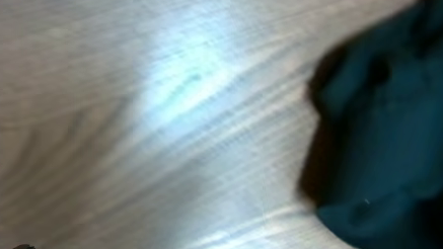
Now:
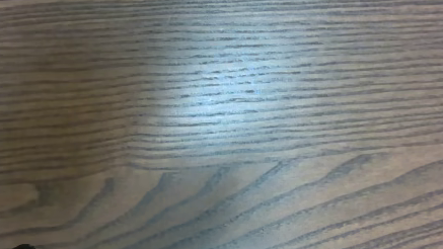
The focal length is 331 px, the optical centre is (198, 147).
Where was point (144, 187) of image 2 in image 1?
[19, 144]
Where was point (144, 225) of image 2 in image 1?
[28, 174]
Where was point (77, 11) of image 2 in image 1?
out of view
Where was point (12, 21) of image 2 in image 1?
out of view
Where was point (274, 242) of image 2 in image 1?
[139, 163]
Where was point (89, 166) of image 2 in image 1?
out of view
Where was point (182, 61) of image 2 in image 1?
[18, 37]
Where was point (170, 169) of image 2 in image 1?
[36, 125]
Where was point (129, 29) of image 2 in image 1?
out of view
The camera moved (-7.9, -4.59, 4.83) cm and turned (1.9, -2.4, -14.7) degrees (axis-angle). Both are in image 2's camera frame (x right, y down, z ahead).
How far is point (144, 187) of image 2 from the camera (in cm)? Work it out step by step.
Match in image 1: (19, 144)
Lens distortion: small
With the camera's turn undone = (19, 144) rotated by (-1.9, 2.4, 14.7) degrees = (42, 112)
Shift in x = 42 - 144 = -102 px
Pixels from centre = 42 - 198 = -156 px
Depth = (focal length * move right - pixels from centre * move ahead) / shift = (331 * (-7.9) - (-156) * 4.83) / (-102) = (-2614.9 - (-753.48)) / (-102) = -1861.42 / (-102) = 18.2 cm
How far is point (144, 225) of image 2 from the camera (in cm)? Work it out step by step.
Match in image 1: (28, 174)
Lens distortion: small
With the camera's turn undone = (28, 174) rotated by (-1.9, 2.4, 14.7) degrees = (42, 143)
Shift in x = 42 - 144 = -102 px
Pixels from centre = 42 - 198 = -156 px
Depth = (focal length * move right - pixels from centre * move ahead) / shift = (331 * (-7.9) - (-156) * 4.83) / (-102) = (-2614.9 - (-753.48)) / (-102) = -1861.42 / (-102) = 18.2 cm
